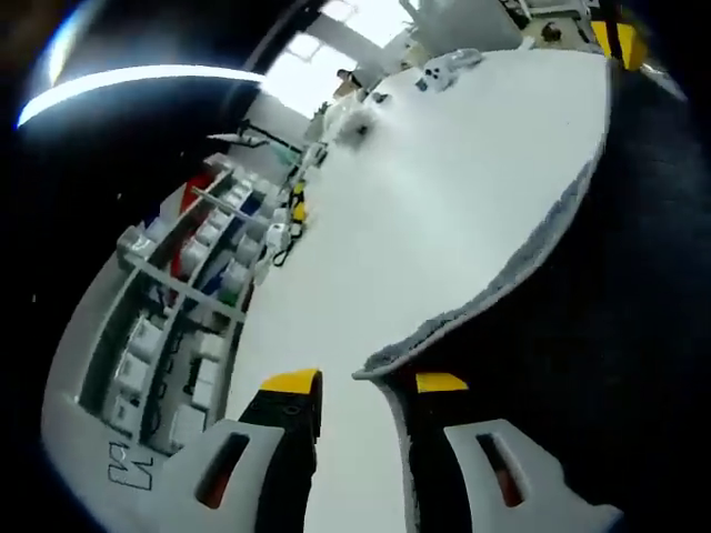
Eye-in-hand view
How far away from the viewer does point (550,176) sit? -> 121 millimeters.
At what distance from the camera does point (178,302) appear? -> 1606 millimeters.
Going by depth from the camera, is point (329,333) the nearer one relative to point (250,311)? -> Yes.
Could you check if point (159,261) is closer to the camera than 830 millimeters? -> No.
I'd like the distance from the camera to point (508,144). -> 168 millimeters.
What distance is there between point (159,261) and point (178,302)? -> 817 millimeters.
